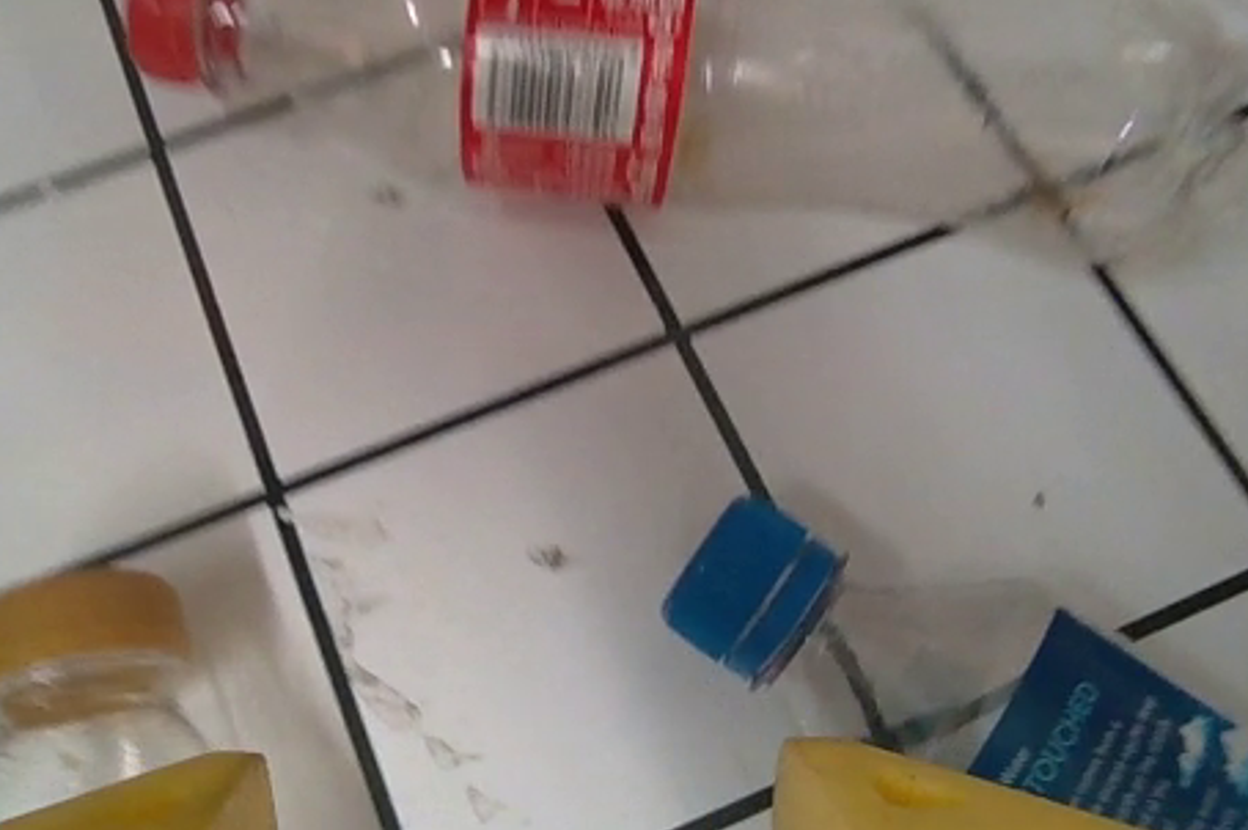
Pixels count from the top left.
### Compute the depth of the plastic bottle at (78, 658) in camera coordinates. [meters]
0.191 m

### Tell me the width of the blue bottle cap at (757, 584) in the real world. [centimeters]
2.5 cm

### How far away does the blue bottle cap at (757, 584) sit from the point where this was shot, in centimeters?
19.8 cm

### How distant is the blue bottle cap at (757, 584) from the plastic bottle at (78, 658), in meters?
0.122 m

